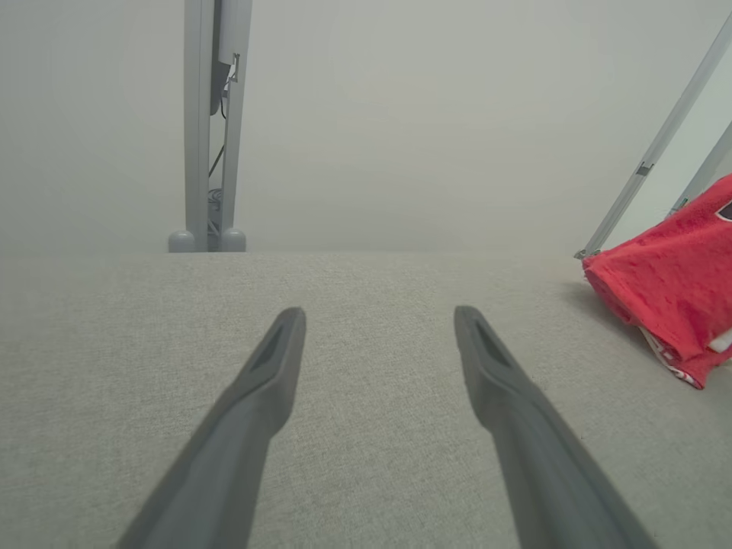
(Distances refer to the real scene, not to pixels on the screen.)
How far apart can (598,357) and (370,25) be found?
0.534 meters

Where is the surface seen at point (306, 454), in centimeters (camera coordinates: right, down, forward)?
(-3.2, 9.6, 19.6)

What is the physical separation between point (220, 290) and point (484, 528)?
24.8cm

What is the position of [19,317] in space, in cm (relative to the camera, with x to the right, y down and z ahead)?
(-22.0, 2.7, 23.8)

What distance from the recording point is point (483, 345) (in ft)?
0.286

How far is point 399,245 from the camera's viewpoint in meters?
0.810

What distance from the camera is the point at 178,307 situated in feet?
0.905

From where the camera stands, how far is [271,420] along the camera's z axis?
79 mm

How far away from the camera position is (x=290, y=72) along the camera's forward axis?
55.0 cm

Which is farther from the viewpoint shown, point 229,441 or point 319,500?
point 319,500

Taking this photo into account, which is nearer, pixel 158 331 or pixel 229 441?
pixel 229 441

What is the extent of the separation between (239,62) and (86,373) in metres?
0.463

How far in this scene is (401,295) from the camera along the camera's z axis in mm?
355

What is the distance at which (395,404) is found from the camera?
0.236m

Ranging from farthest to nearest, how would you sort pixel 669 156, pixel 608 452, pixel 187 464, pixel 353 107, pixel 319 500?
pixel 669 156
pixel 353 107
pixel 608 452
pixel 319 500
pixel 187 464

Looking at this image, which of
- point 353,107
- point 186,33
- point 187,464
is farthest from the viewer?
point 353,107

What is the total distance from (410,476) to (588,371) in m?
0.212

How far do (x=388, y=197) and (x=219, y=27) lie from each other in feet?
1.222

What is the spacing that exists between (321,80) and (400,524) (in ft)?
1.894

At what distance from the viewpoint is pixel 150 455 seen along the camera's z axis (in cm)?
17.8

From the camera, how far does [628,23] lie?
0.685 meters

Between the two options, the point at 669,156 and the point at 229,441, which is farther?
the point at 669,156

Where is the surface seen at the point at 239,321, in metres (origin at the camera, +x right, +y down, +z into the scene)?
(-0.092, 0.034, 0.274)
